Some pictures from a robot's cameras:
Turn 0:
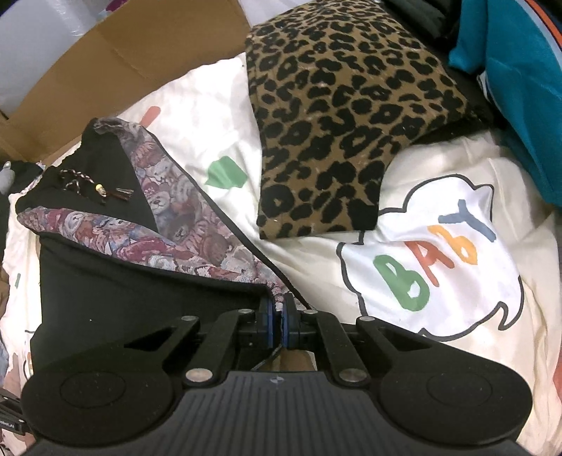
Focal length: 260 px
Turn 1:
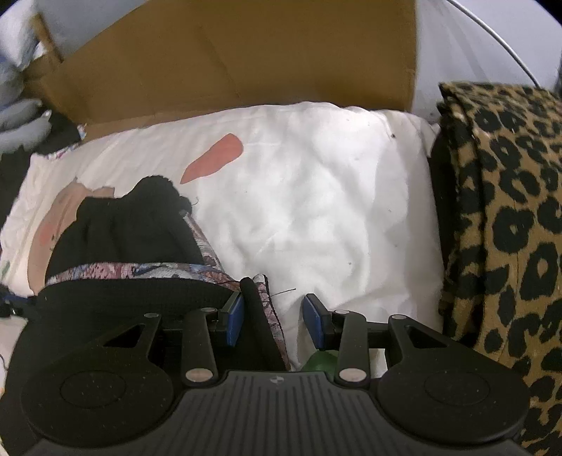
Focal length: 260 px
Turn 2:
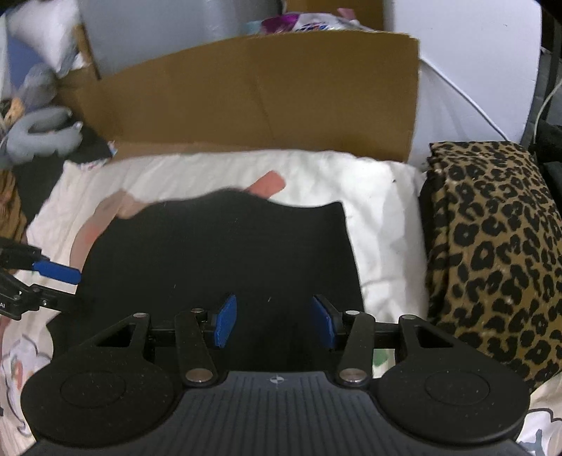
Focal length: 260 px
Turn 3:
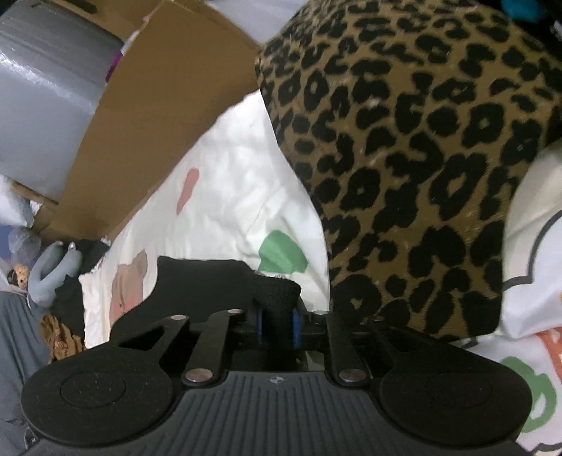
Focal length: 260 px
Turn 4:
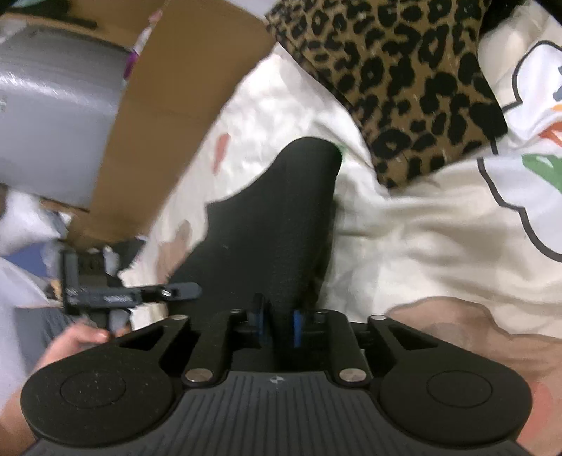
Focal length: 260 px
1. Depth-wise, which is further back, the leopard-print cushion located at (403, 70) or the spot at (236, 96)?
the spot at (236, 96)
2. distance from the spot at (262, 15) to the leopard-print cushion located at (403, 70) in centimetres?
33.8 centimeters
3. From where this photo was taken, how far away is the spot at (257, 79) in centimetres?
35.0 centimeters
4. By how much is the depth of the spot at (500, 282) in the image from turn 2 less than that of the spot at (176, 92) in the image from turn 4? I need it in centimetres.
26.3 centimeters
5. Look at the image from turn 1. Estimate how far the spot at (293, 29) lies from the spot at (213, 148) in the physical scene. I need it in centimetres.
16.7 centimeters
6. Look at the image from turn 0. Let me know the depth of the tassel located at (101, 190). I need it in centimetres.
31.3 centimeters
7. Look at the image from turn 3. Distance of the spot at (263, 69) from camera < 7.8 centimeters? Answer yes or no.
no
